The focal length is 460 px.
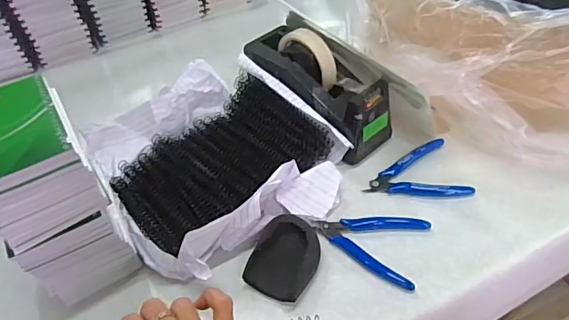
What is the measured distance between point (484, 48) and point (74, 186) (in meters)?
0.408

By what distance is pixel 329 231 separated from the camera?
0.499m

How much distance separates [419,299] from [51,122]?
0.368m

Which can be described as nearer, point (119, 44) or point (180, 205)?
point (180, 205)

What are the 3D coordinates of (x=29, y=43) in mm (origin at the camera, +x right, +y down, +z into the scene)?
(-396, -180, 721)

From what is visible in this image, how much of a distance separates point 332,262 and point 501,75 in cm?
25.6

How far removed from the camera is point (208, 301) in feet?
1.137

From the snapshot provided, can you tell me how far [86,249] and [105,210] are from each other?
4.2 cm

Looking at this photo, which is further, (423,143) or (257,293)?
(423,143)

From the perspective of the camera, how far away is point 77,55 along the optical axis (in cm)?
76.4

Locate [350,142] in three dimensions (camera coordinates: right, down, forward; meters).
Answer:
(0.077, -0.021, 0.543)

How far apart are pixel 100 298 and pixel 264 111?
28.8 centimetres

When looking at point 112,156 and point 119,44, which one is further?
point 119,44

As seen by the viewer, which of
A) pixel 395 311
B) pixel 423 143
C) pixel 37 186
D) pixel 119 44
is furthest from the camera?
pixel 119 44

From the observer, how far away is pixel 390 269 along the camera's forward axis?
1.539 ft

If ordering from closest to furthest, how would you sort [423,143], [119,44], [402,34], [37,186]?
[37,186]
[402,34]
[423,143]
[119,44]

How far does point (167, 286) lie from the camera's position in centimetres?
47.5

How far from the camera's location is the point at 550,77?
444mm

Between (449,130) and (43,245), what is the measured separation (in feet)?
1.539

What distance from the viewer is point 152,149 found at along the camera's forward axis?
582 millimetres

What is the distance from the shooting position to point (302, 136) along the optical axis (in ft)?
1.834

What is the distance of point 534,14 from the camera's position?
1.510 ft

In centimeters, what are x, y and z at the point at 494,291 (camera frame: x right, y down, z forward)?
(21.7, 13.7, 48.2)
